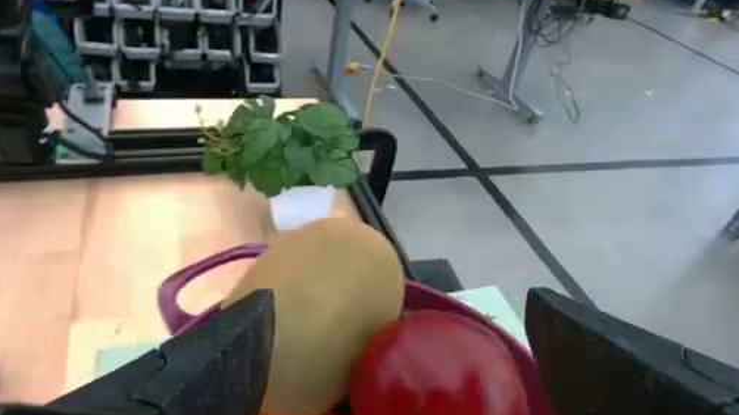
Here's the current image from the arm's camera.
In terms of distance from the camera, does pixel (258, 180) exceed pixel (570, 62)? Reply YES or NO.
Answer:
NO
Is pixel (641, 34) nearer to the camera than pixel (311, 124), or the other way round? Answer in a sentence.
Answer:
Pixel (311, 124) is closest.
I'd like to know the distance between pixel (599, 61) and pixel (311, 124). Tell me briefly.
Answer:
Estimated: 13.9 feet.
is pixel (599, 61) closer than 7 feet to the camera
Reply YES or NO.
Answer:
NO
